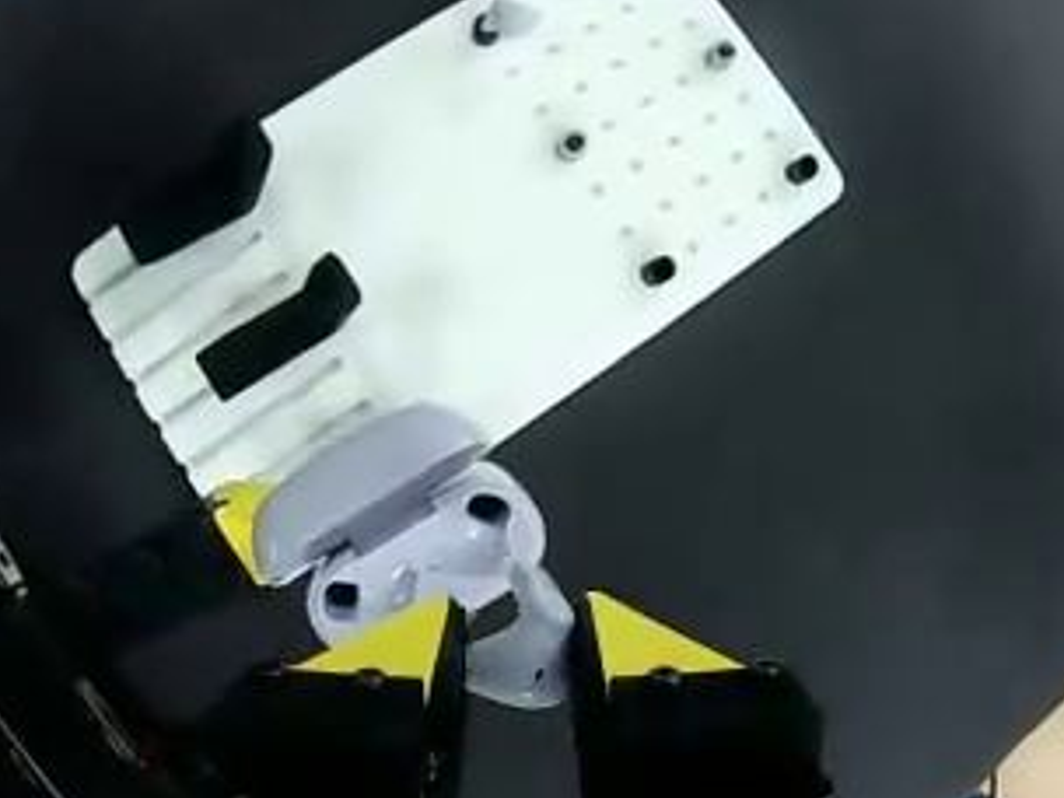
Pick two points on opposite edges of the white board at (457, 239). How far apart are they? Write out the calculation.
Actual span ≈ 15.8 cm
Edges: (343, 72), (564, 396)
Span in the image = √((564 - 343)² + (396 - 72)²) = 392 px
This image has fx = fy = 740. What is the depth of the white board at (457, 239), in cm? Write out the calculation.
Depth = focal length · actual span / span in the image = 740 · 15.8 / 392 = 29.8 cm
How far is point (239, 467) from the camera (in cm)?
26.8
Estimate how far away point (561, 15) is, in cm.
29.2
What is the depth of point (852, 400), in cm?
30.9
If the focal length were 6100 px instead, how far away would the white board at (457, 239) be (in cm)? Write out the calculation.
Depth = focal length · actual span / span in the image = 6100 · 15.8 / 392 = 245.9 cm
